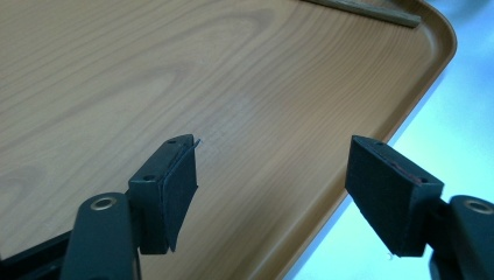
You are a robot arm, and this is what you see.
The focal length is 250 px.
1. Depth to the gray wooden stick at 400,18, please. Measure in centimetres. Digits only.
19.1
